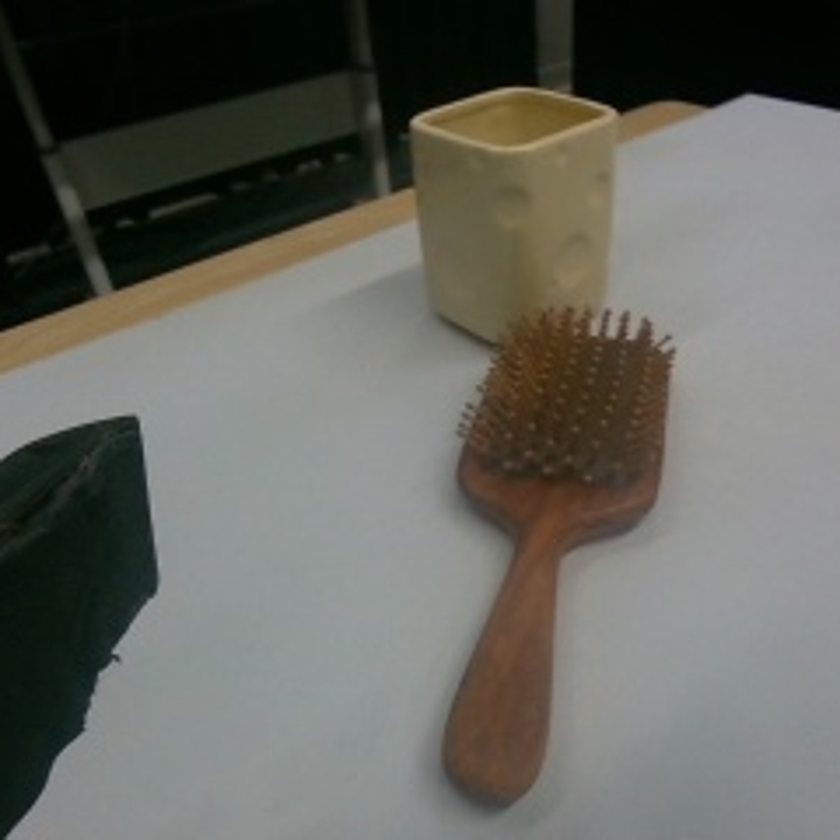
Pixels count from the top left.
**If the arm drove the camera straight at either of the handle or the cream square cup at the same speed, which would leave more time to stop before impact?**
the cream square cup

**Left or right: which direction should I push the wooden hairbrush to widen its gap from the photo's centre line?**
right

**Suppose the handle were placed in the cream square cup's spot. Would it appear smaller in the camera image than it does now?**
yes

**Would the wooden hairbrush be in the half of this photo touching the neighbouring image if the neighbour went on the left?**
no

